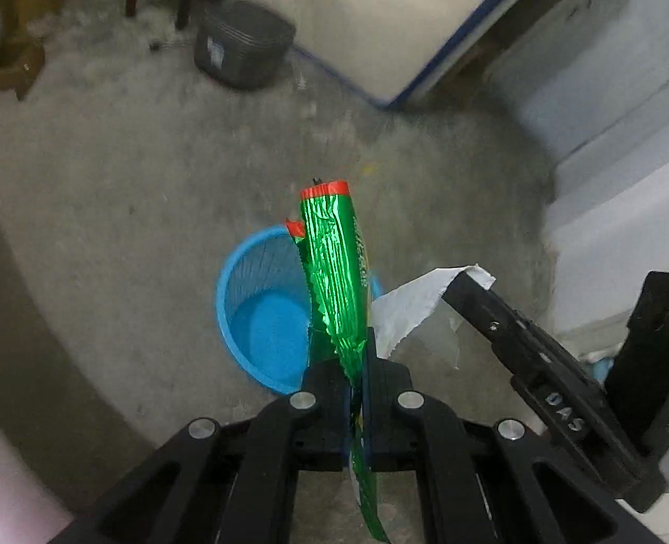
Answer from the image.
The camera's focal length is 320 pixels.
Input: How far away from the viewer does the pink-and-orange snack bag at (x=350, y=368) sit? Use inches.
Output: not in this picture
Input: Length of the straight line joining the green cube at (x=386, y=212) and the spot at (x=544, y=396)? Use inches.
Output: no green cube in this image
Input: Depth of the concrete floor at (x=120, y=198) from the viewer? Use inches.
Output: 22.6
